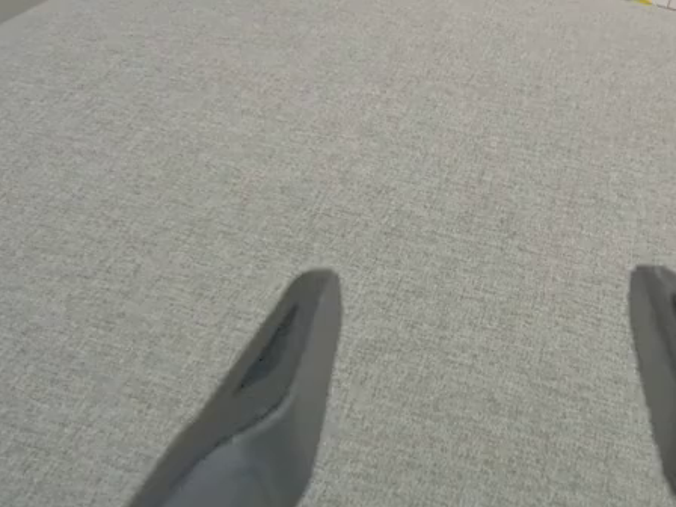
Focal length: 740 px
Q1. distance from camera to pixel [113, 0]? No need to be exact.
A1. The depth is 40 cm.

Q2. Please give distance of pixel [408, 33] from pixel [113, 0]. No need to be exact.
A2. I'd say 16 cm.

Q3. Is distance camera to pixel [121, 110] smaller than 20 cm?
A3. No

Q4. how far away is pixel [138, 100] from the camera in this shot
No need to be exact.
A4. I'd estimate 32 cm.

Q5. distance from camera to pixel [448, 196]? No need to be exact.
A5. About 26 cm from the camera.

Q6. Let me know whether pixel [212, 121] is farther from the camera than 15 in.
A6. No

